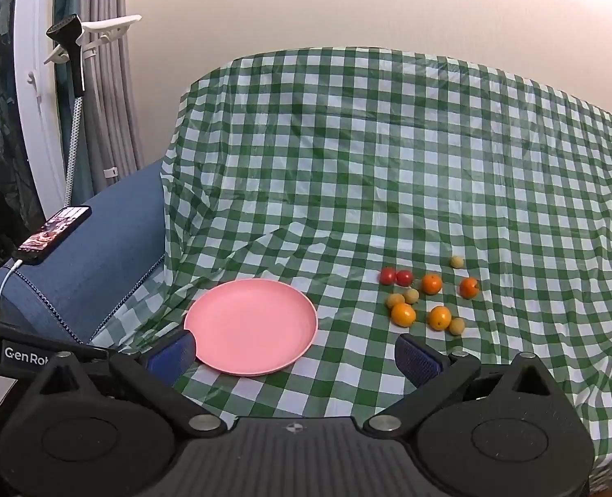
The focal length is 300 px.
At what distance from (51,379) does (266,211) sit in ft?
2.192

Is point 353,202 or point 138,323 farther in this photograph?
point 353,202

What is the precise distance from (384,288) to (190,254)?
0.386 meters

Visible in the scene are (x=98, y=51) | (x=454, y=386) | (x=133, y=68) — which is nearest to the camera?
(x=454, y=386)

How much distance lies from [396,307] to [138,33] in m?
1.246

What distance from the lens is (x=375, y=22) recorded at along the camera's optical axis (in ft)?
2.334

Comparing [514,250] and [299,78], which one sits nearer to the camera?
[514,250]

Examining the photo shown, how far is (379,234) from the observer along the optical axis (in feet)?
2.195

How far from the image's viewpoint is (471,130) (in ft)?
2.148

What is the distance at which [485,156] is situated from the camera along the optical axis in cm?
64.9

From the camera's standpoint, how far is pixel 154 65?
0.884 meters

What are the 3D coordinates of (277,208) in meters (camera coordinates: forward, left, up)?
(0.720, 0.066, 0.094)

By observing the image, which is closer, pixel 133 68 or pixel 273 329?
pixel 273 329

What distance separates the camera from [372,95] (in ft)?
2.253

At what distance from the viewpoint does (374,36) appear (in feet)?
2.414

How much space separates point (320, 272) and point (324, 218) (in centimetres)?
17.3

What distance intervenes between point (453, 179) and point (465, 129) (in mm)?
145

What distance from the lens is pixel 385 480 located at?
0.128ft

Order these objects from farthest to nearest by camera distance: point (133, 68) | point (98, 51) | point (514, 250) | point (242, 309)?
1. point (133, 68)
2. point (98, 51)
3. point (514, 250)
4. point (242, 309)

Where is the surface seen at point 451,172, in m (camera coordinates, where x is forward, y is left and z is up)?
(0.668, -0.352, 0.186)

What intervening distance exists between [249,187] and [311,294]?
333 mm

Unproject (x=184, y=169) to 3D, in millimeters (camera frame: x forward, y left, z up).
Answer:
(650, 278, 184)

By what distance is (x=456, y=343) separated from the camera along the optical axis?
1.356 feet
